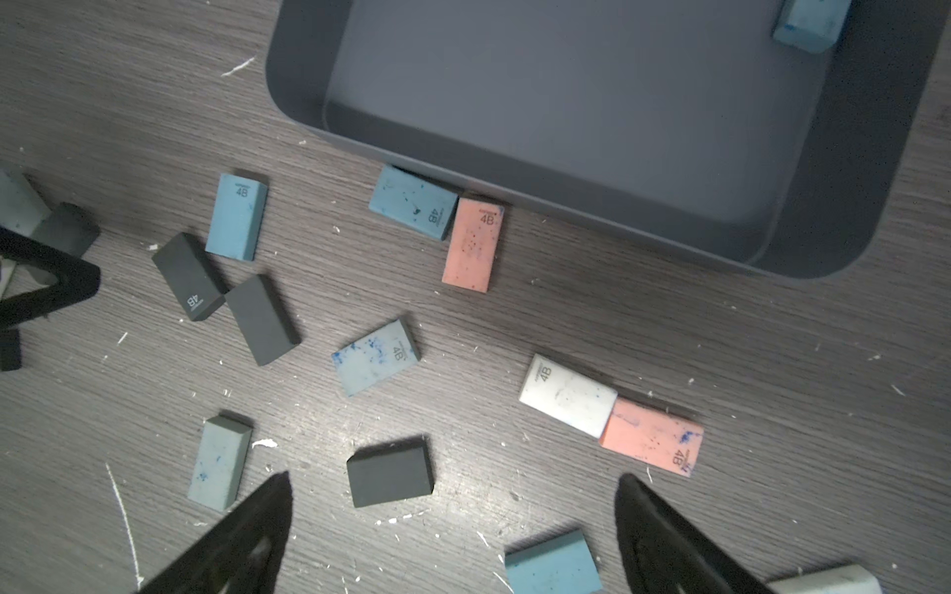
Q1. Which one is closer to the fingertips here, the storage box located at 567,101 or the blue eraser located at 552,565?
A1. The blue eraser

Q2. Is the gripper currently to the right of the dark eraser located at 388,476, so that it must move left? Reply YES or NO.
A2. YES

Q3. How far must you still advance to be level with the dark eraser located at 388,476? (in millimetres) No need to be exact. Spell it out.
A3. Fifty-eight millimetres

